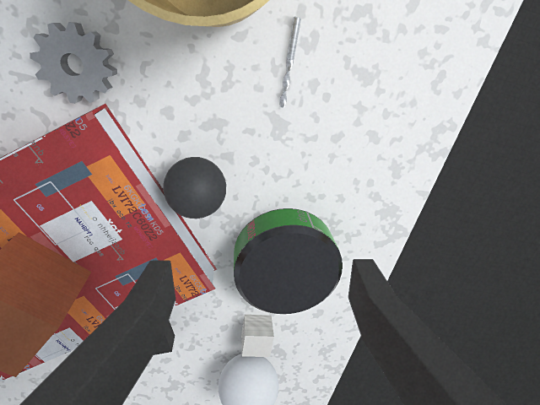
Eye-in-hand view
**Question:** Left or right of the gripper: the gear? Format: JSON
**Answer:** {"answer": "left"}

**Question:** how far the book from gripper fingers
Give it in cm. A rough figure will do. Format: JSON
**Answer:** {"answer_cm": 15}

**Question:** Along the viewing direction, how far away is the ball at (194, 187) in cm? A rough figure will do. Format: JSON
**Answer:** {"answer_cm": 22}

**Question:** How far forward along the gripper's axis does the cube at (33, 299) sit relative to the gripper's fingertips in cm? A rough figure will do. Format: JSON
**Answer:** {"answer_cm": 5}

